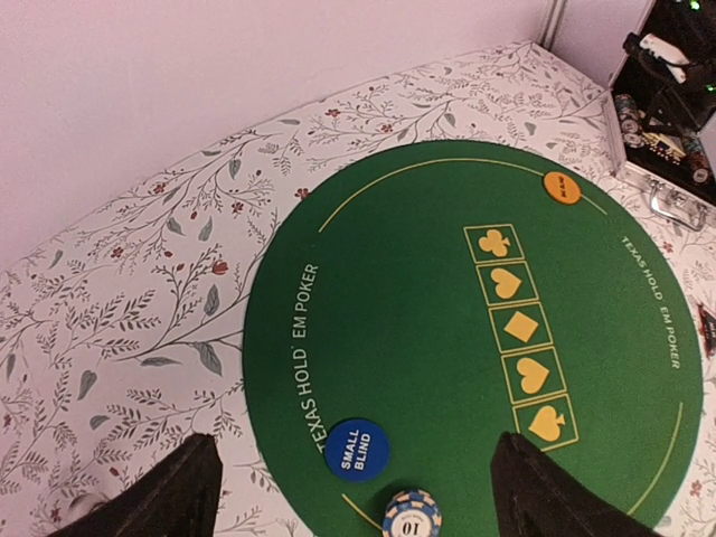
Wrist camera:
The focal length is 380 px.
**Fingertips: closer than 8 centimetres to the blue button?**
No.

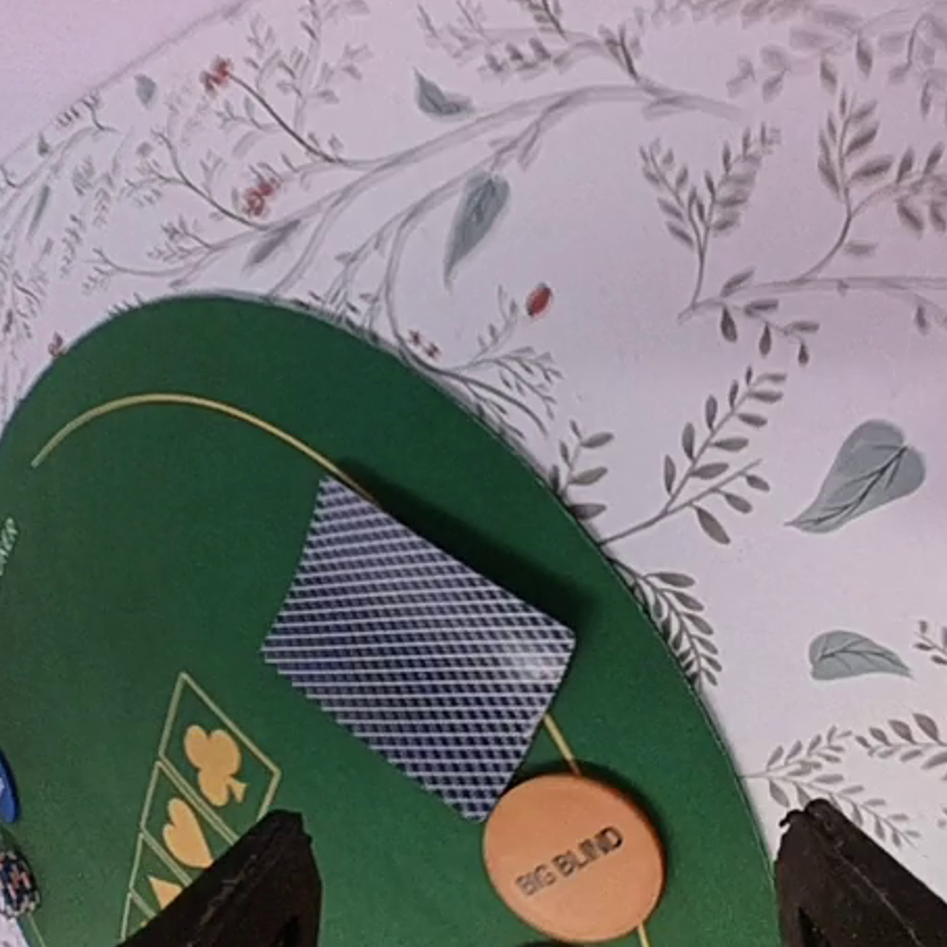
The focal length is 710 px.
**Fingertips: closer than 20 centimetres to the round orange button?**
Yes.

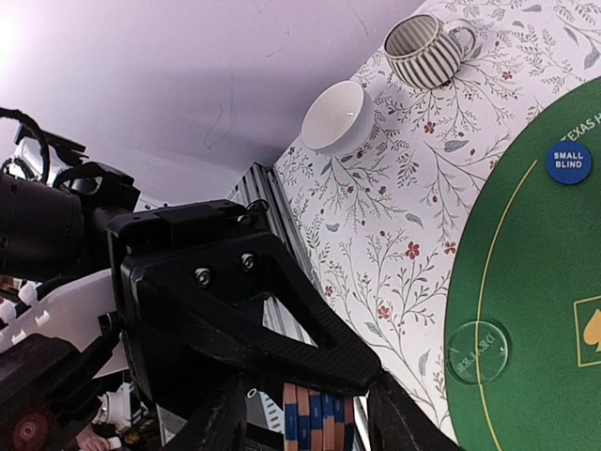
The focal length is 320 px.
**Fingertips: closer than 13 centimetres to the blue button?**
No.

